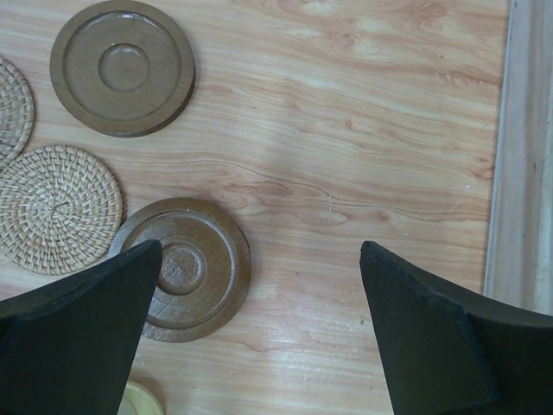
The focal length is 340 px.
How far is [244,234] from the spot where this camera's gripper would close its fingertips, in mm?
124

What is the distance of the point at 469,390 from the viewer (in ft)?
0.227

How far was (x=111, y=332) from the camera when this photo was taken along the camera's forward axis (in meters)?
0.105

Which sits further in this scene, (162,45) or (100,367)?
(162,45)

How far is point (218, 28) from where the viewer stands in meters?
0.282

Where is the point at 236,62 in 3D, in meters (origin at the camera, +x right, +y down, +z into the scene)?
(-0.032, -0.120, 0.282)

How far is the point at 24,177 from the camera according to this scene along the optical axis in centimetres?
25.8

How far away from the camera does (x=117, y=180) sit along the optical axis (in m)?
0.266

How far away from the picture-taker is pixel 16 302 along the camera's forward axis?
8.0cm

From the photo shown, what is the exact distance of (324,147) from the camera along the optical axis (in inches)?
11.18

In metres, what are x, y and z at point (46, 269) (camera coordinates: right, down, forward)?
(-0.174, 0.049, 0.254)

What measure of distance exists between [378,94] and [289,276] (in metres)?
0.174

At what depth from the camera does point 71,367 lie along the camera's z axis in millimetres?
84

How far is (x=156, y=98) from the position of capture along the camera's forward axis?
26.5 cm

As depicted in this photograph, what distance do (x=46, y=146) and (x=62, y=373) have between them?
0.236m

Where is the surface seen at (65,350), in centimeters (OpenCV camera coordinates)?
(-5.1, 3.6, 8.2)

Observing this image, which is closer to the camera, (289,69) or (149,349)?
(149,349)

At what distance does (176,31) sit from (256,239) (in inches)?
7.09

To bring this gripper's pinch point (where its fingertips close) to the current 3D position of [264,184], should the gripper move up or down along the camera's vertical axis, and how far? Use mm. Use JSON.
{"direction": "up", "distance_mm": 36}

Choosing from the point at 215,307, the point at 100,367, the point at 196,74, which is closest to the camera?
the point at 100,367

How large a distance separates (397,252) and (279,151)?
0.428ft

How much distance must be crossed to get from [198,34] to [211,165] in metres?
0.112

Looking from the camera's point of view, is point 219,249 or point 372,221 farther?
point 372,221

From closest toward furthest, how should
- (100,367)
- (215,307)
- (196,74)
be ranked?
(100,367) → (215,307) → (196,74)

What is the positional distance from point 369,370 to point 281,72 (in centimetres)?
25.9

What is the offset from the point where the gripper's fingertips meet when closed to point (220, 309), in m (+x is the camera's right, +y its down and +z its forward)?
(-0.034, 0.060, 0.107)

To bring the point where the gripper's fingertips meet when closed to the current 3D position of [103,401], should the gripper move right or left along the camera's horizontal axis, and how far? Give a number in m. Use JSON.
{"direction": "left", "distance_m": 0.045}
